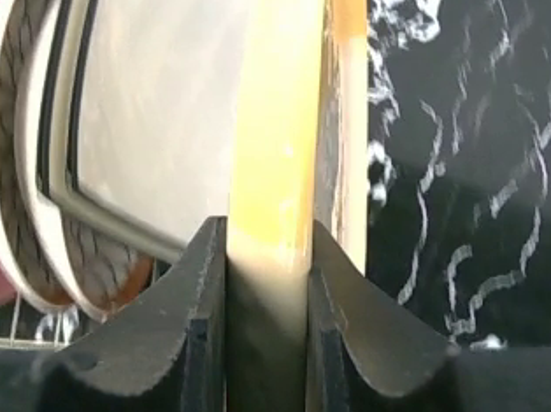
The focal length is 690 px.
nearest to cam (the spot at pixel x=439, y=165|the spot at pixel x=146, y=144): the spot at pixel x=146, y=144
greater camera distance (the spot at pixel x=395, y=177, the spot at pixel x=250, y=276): the spot at pixel x=395, y=177
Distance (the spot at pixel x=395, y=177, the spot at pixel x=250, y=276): 15 inches
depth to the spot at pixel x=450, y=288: 18 inches
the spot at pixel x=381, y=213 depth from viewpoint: 19 inches
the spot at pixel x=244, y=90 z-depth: 5 inches
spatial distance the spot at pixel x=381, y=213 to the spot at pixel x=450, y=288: 3 inches
